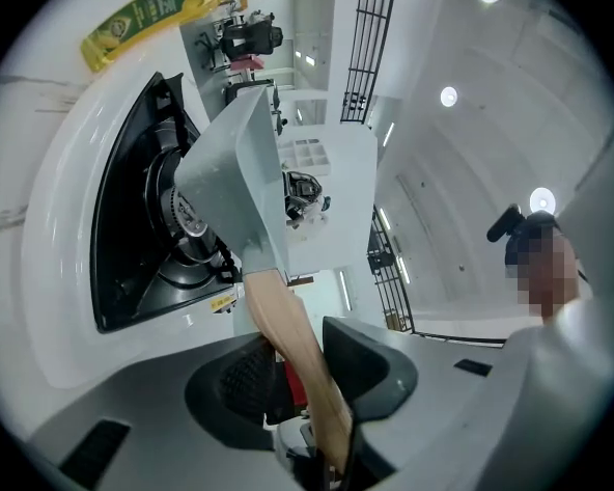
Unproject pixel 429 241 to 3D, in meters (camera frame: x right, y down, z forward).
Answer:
(3.918, -0.124, 4.281)

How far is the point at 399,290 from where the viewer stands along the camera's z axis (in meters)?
3.921

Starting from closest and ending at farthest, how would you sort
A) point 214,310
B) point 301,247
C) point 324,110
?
point 214,310 → point 301,247 → point 324,110

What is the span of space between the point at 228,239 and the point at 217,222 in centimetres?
1.3

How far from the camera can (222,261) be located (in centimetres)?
21.8

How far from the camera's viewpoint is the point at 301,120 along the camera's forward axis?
3.931m

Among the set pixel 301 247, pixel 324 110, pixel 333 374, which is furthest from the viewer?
pixel 324 110

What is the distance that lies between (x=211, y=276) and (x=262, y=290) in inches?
5.53

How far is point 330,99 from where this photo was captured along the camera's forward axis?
2.969m

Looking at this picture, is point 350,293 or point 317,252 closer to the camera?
point 317,252

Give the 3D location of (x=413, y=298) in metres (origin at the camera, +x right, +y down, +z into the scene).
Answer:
(3.737, 1.861, 4.775)

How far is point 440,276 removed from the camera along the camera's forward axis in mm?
3913

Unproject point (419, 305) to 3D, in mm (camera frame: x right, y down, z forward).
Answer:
(3846, 2057, 4526)

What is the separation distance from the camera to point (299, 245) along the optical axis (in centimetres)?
250.9

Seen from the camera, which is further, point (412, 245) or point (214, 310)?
point (412, 245)

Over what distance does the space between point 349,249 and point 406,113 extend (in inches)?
185.65

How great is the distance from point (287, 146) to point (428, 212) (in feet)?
14.994

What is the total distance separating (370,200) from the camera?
9.246ft

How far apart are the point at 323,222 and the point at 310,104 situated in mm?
3564

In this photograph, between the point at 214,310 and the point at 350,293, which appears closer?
the point at 214,310

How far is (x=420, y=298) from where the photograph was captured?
4.546 meters

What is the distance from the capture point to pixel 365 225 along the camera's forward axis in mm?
2689

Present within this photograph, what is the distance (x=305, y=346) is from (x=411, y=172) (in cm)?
631.6
